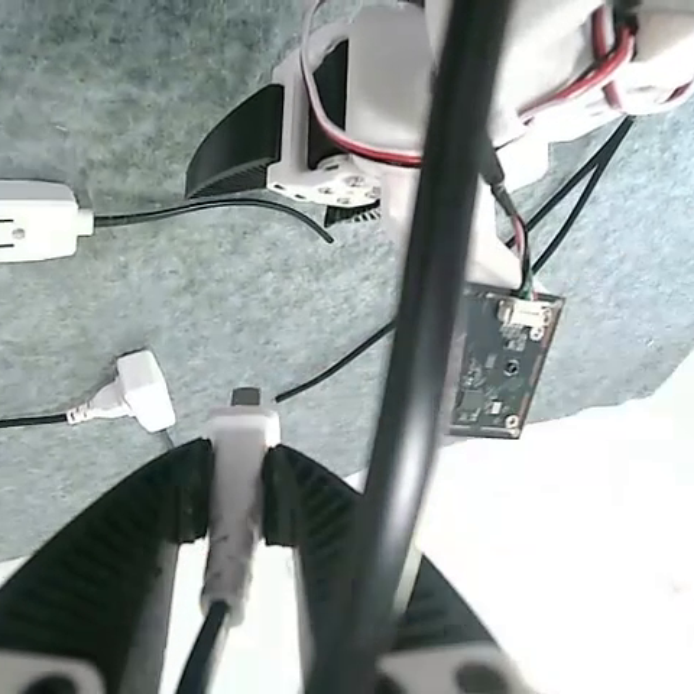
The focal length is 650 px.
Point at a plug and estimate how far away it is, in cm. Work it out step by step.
Pixel: (3, 220)
Opposite edges: (20, 181), (20, 260)
Span in pixels = 260 − 181 = 79 px
True span ≈ 3.3 cm
Depth = focal length × true span / span in pixels = 650 × 3.3 / 79 = 27.2 cm
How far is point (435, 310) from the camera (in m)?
0.063
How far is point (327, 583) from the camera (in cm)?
9.6
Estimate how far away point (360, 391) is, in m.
0.507
